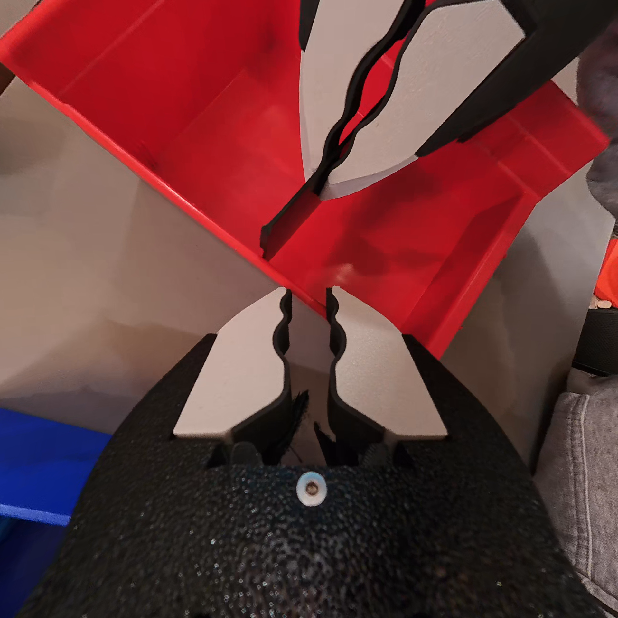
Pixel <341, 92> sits 4.0 inches from the camera.
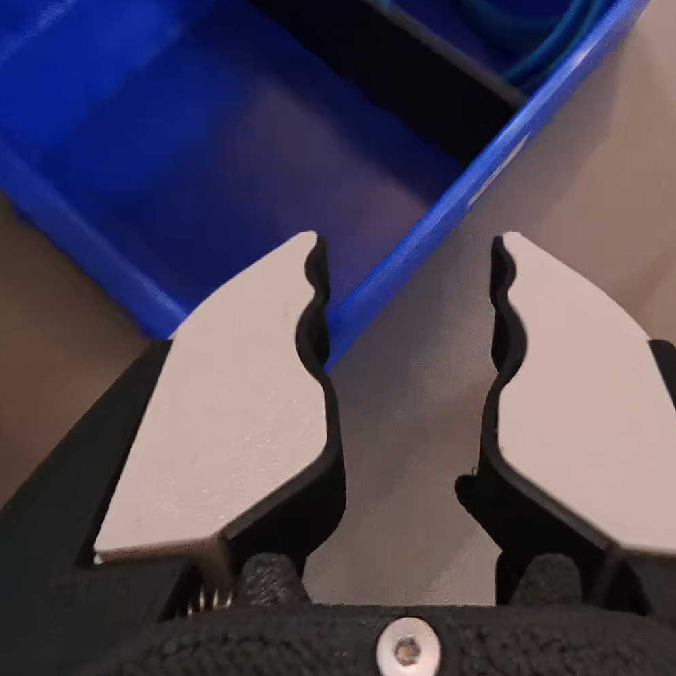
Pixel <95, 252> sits 8.5 inches from the camera.
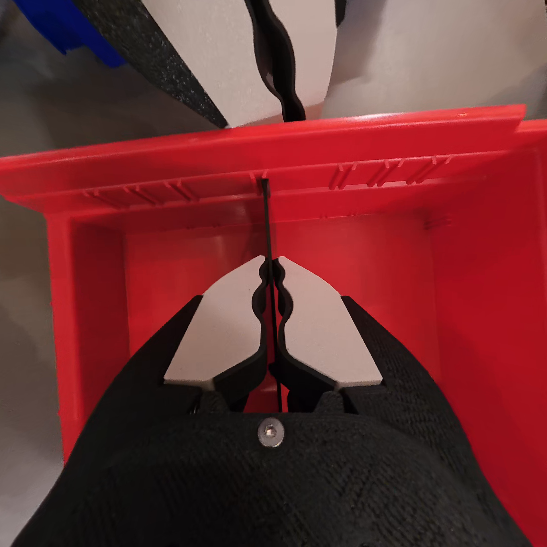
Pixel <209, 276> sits 7.8 inches from the camera.
